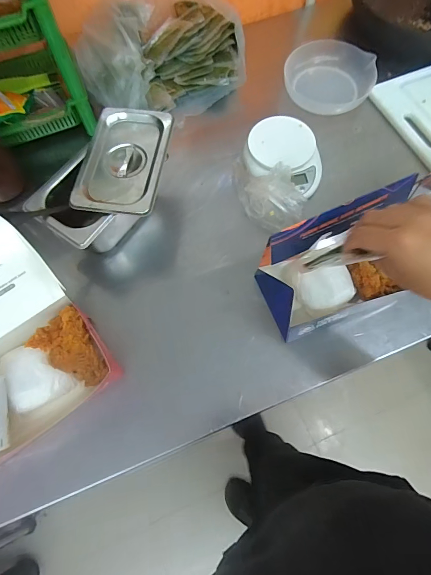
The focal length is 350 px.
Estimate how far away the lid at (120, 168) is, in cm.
46.8
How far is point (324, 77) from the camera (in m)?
0.60
